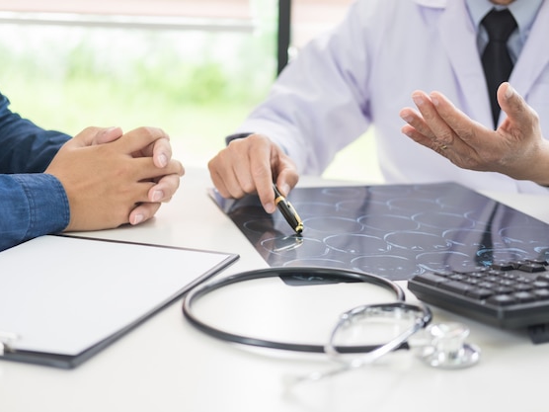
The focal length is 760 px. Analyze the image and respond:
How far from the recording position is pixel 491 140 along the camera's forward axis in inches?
41.8

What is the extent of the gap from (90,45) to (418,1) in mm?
4900

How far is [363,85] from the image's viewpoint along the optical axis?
1873mm

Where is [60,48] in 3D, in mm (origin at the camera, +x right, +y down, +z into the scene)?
(-1731, -1271, 6146)

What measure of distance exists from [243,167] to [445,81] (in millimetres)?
754

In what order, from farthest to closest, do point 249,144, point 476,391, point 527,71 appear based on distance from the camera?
1. point 527,71
2. point 249,144
3. point 476,391

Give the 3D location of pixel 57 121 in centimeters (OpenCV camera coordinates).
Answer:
(-190, -75, 666)

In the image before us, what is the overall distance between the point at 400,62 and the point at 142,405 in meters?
1.43

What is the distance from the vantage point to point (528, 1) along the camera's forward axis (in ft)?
5.46

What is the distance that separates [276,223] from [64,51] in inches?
220

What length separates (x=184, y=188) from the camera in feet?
4.35

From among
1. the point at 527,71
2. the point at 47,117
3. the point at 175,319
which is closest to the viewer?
the point at 175,319

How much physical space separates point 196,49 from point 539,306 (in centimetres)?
582

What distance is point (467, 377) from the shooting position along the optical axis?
58 cm

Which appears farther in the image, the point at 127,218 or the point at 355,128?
the point at 355,128

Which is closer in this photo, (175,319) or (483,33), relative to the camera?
(175,319)

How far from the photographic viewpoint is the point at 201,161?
21.1ft

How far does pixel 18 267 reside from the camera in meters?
0.82

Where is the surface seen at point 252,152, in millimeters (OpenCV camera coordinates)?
(-36, -85, 1217)

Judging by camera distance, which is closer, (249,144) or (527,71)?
(249,144)

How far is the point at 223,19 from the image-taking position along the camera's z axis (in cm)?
354

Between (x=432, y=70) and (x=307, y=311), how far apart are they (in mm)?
1194

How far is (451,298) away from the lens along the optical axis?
26.6 inches
